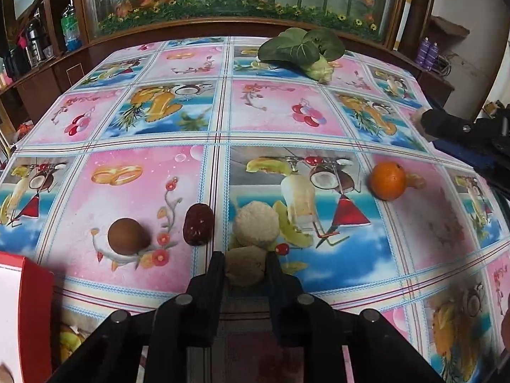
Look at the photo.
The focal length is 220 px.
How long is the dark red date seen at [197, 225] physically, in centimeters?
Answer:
about 2.7 centimeters
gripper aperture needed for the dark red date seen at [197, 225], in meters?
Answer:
about 0.018 meters
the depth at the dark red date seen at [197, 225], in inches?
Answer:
about 5.1 inches
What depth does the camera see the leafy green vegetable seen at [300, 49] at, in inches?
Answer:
about 10.6 inches
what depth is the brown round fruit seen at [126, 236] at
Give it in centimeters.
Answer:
about 11.4 centimeters
